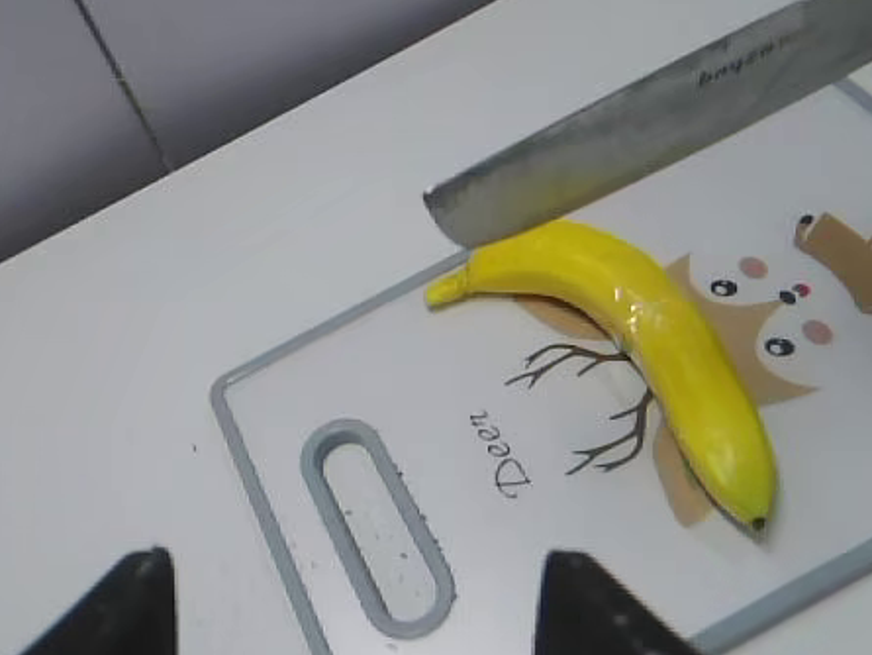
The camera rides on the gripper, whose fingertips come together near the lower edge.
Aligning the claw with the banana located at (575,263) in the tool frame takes 10 cm right and 4 cm down.
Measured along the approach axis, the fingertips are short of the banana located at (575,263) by 32 cm.
